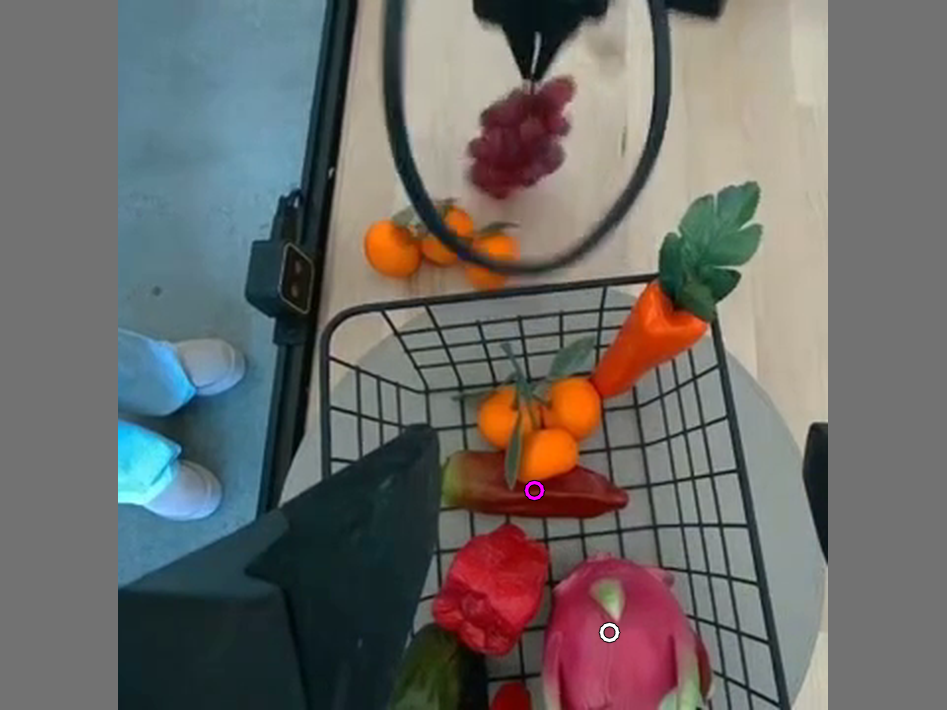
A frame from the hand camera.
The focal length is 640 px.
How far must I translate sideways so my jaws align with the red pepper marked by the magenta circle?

Measured sideways from the fingers, the position of the red pepper marked by the magenta circle is 20 mm to the left.

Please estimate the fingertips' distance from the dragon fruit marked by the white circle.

The dragon fruit marked by the white circle is located 265 mm from the end effector's fingertips.

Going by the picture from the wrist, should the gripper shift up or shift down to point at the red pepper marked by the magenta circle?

To line up on the red pepper marked by the magenta circle, the camera view shows the gripper should go down.

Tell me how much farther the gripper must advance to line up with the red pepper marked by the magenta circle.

The approach depth from the fingertips to the red pepper marked by the magenta circle is about 269 mm.

